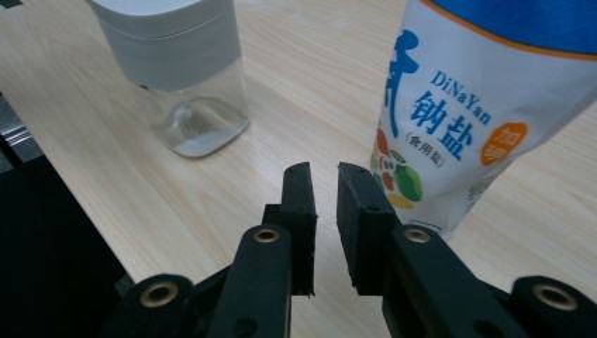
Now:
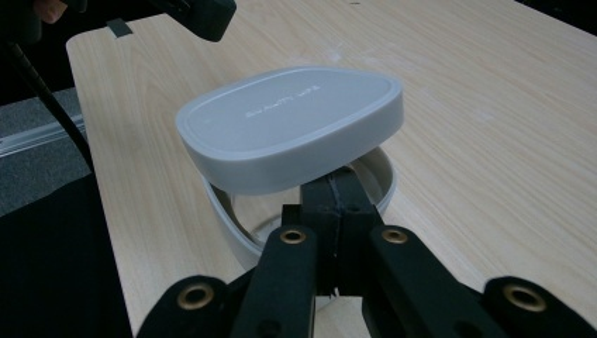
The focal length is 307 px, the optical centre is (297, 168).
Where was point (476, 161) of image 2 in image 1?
[336, 50]
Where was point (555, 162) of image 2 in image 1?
[392, 43]
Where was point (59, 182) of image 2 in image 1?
out of view
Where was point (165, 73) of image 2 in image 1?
[65, 30]
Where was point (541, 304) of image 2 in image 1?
on the gripper
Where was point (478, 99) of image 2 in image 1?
[337, 15]
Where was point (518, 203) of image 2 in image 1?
[366, 69]
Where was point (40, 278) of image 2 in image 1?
out of view
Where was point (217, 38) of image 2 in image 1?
moved
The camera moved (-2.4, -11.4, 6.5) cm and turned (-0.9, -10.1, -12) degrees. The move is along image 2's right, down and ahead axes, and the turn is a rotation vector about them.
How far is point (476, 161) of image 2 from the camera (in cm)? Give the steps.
In image 1: (336, 50)
Lens distortion: small
With the camera's turn undone = (336, 50) rotated by (0.9, 10.1, 12) degrees = (419, 56)
Parallax in y = 56 − 161 = -105 px
Pixels from centre = 56 − 168 = -112 px
Depth = (focal length × move down − pixels from centre × move ahead) ÷ parallax = (307 × (-11.4) − (-112) × 6.5) ÷ (-105) = (-3499.8 − (-728)) ÷ (-105) = -2771.8 ÷ (-105) = 26.4 cm
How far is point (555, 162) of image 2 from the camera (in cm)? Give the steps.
In image 1: (392, 43)
Lens distortion: small
With the camera's turn undone = (392, 43) rotated by (0.9, 10.1, 12) degrees = (484, 57)
Parallax in y = 57 − 162 = -105 px
Pixels from centre = 57 − 168 = -111 px
Depth = (focal length × move down − pixels from centre × move ahead) ÷ parallax = (307 × (-11.4) − (-111) × 6.5) ÷ (-105) = (-3499.8 − (-721.5)) ÷ (-105) = -2778.3 ÷ (-105) = 26.5 cm
